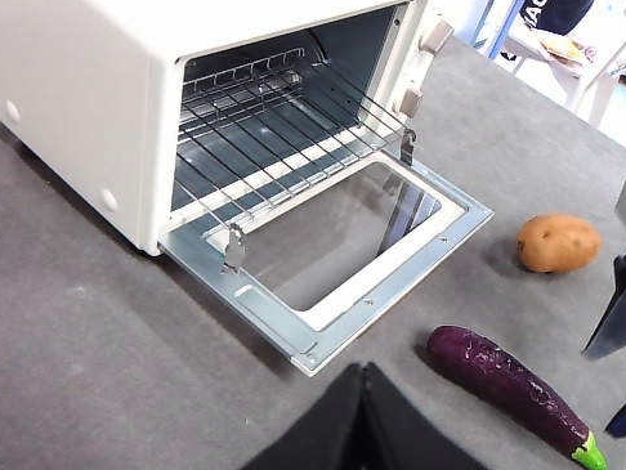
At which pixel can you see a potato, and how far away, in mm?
(557,242), 576 mm

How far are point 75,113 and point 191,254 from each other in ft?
0.412

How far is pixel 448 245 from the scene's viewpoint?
525 mm

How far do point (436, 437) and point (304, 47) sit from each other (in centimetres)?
60.4

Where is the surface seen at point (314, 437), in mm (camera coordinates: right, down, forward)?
(0, 33, 93)

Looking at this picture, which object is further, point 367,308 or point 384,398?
point 367,308

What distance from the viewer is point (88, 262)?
1.580 ft

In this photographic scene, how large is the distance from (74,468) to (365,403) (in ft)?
1.065

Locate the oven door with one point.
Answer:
[338,258]

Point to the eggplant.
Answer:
(512, 389)

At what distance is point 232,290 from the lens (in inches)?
17.18

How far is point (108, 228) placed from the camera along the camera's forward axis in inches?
20.16

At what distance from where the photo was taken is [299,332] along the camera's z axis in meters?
0.420

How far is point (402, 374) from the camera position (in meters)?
0.477

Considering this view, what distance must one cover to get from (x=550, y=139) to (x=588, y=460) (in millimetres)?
508

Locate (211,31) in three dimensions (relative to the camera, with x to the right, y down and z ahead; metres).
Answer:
(-0.060, -0.122, 0.366)

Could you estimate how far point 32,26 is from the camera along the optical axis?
1.378 ft

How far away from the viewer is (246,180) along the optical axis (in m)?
0.510

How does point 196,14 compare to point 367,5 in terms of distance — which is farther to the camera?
point 367,5

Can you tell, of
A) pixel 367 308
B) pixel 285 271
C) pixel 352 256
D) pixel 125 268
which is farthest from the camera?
pixel 352 256

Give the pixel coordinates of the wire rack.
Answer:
(282, 130)
